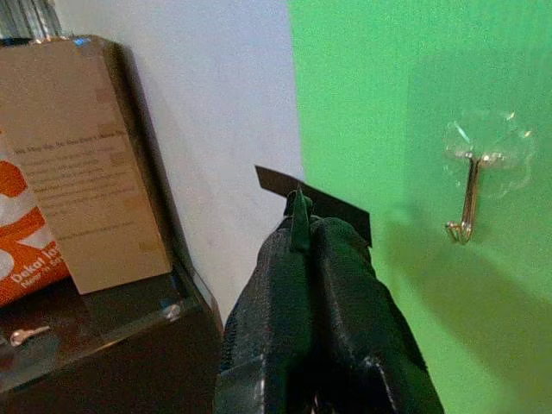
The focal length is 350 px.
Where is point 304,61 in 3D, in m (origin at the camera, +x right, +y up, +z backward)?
(0.014, 0.067, -0.158)

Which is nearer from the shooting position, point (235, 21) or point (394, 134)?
point (394, 134)

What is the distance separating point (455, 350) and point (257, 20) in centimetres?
18.1

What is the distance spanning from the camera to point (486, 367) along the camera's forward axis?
0.396ft

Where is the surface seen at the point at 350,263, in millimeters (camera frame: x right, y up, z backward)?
(16, -12, -72)

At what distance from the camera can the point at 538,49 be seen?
0.079 metres

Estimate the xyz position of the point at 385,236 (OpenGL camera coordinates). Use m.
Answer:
(0.047, -0.013, -0.145)

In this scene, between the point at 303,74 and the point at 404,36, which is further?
the point at 303,74

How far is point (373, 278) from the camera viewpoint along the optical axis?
0.070 metres

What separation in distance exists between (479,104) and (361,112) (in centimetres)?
4.7

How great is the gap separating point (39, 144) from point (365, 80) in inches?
20.78

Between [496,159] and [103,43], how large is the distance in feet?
1.793

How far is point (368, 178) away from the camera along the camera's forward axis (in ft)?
0.471

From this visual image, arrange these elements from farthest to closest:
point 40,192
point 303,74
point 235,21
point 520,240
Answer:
point 40,192 > point 235,21 > point 303,74 > point 520,240

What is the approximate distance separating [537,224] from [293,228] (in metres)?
0.066

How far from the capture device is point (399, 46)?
111 millimetres

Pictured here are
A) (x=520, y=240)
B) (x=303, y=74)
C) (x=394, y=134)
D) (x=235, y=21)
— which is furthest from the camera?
(x=235, y=21)

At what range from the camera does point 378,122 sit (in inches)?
5.09

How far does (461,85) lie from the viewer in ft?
0.320

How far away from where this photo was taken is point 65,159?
0.511m

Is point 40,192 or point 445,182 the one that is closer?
point 445,182

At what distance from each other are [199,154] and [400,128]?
0.279m

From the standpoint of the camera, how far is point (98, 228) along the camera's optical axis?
0.555 m
